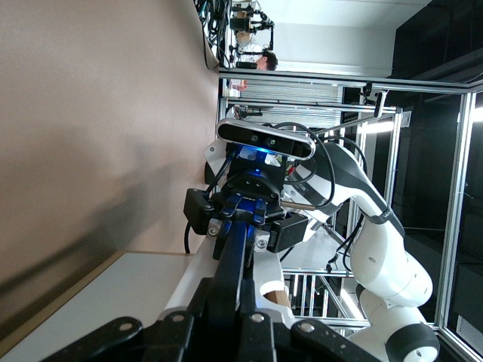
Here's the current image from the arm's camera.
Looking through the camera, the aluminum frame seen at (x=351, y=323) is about 133.5 cm away.
